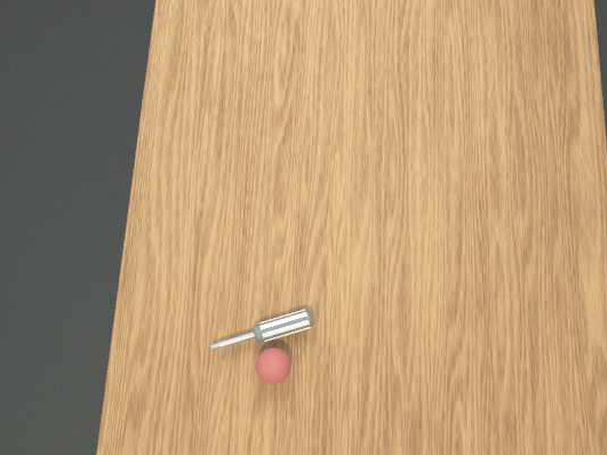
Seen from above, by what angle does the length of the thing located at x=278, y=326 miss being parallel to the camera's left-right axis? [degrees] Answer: 16 deg
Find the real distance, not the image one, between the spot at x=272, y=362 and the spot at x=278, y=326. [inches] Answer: 2 in
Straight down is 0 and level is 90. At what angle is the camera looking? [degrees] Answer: 20 deg
